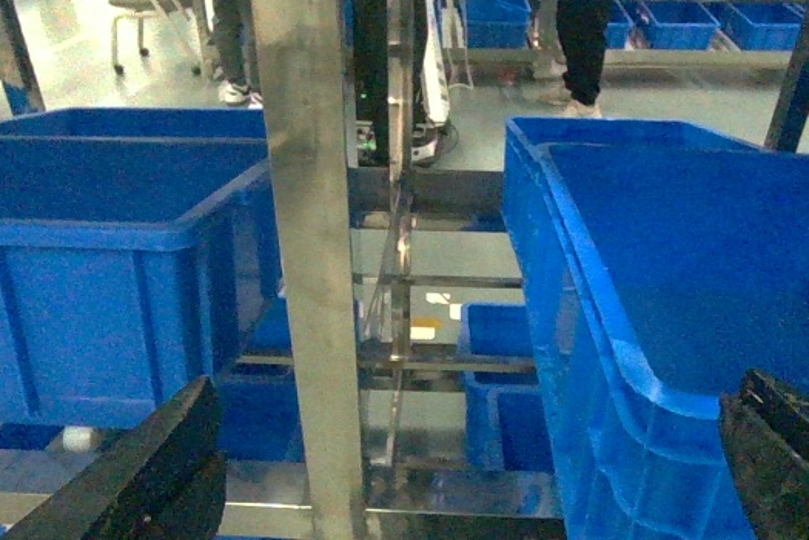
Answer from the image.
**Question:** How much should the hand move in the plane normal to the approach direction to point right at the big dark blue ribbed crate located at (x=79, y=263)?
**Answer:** 25.2 cm left, 16.7 cm down

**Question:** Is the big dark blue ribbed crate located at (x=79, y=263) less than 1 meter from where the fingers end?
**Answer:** yes

